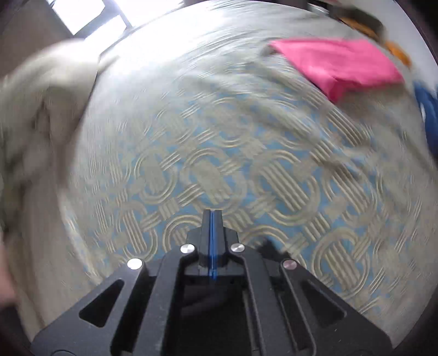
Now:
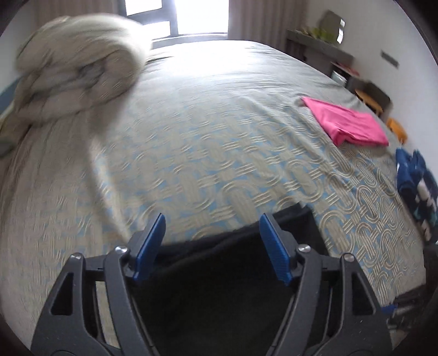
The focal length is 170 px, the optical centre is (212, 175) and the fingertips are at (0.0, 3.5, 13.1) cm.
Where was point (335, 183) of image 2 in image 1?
[341, 175]
